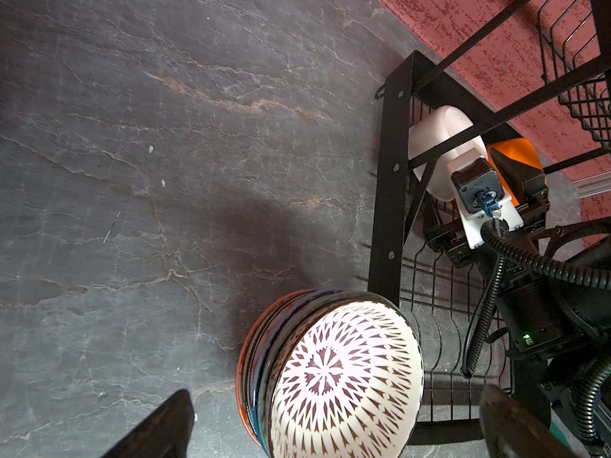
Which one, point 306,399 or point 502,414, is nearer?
point 502,414

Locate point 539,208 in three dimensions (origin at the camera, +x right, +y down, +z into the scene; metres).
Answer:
(0.234, -0.019, 0.266)

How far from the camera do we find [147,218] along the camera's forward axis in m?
0.255

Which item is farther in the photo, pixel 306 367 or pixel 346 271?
pixel 346 271

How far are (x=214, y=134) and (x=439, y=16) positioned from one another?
17.25 inches

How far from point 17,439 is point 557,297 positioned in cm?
39.3

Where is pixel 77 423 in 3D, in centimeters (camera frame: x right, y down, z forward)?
(-15.3, 12.4, 21.1)

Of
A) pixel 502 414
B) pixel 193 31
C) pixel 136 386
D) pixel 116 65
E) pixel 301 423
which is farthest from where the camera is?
pixel 193 31

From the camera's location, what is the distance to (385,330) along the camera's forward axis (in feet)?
0.670

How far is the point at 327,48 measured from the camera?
383 mm

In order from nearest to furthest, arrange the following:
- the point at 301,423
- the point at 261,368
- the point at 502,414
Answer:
1. the point at 502,414
2. the point at 261,368
3. the point at 301,423

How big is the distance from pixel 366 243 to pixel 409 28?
379 millimetres

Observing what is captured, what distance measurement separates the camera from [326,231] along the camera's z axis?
32.8cm

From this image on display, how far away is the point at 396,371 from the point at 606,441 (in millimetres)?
173

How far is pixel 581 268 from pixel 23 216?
393mm

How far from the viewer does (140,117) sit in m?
0.269

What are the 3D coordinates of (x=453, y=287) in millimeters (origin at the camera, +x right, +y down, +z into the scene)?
(207, 77, 380)

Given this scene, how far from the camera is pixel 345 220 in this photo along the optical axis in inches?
13.46

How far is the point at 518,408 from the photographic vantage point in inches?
2.84

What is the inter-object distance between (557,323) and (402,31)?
45.0 centimetres

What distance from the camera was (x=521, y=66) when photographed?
1.637ft

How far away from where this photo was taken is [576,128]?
57.4 centimetres

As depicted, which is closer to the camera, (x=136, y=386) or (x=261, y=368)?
(x=261, y=368)
